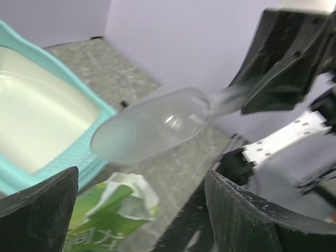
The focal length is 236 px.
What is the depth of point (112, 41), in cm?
103.6
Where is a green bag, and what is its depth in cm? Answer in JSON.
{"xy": [100, 225], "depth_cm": 30.9}
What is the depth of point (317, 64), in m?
0.26
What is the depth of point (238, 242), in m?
0.09
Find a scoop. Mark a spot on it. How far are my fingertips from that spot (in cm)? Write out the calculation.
Where the fingertips would meet: pixel (141, 173), depth ≈ 14.9 cm
Scoop: pixel (151, 123), depth ≈ 21.2 cm
Ahead = object depth - fingertip depth = 21.2 - 14.9 = 6.3 cm
Right of the fingertips ≈ 0.7 cm
Down from the fingertips ≈ -3.8 cm
Straight-line distance = √(ahead² + right² + down²) = √(6.3² + 0.7² + (-3.8)²) = 7.4 cm
